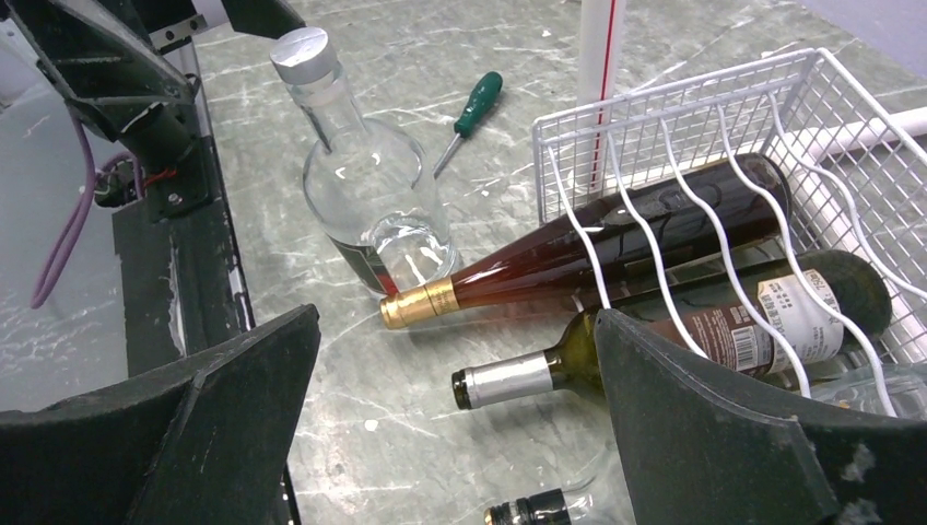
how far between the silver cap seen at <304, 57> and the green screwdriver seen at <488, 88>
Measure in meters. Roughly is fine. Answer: About 0.32 m.
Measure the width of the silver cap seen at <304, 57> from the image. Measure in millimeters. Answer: About 31 mm.
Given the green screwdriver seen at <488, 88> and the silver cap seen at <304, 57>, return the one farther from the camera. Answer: The green screwdriver.
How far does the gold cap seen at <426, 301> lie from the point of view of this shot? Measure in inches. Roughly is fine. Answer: About 15 in.
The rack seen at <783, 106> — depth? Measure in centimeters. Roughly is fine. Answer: About 34 cm.
